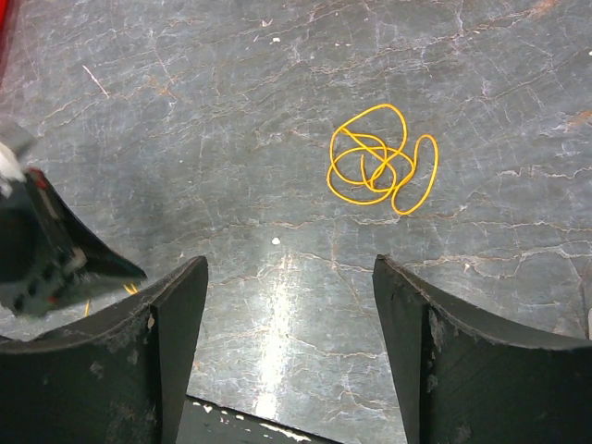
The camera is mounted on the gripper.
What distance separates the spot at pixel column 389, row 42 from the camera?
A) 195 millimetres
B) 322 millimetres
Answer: B) 322 millimetres
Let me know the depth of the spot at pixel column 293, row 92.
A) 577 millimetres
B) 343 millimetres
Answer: B) 343 millimetres
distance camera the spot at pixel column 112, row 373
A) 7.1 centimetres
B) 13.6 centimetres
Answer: A) 7.1 centimetres
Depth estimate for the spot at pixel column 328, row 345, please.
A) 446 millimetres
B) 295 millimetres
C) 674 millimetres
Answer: B) 295 millimetres
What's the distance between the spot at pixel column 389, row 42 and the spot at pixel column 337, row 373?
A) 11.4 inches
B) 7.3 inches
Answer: A) 11.4 inches
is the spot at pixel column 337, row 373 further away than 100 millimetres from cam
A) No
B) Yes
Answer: B) Yes
